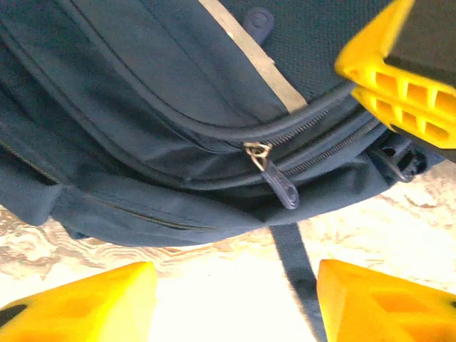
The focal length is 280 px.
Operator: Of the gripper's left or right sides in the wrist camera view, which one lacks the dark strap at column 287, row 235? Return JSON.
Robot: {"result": "left"}
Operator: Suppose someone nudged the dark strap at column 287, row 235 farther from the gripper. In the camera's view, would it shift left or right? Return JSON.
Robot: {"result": "right"}
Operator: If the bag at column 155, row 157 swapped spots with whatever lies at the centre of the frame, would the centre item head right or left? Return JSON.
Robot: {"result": "left"}
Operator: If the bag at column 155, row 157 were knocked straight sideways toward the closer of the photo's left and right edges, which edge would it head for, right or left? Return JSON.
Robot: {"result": "left"}
